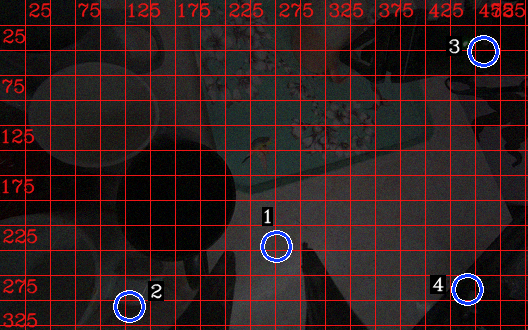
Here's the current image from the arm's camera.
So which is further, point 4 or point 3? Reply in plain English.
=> Seen from the camera, of point 4 and point 3 the further one is point 4.
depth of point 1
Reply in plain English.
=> In camera coordinates, point 1 has a depth of 26.8cm.
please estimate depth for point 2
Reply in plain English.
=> Relative to the camera, point 2 sits at a depth of 14.9cm.
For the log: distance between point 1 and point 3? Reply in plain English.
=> Between point 1 and point 3, the distance is 30.0cm.
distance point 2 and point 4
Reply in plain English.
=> From point 2 to point 4 it is 54.7cm.
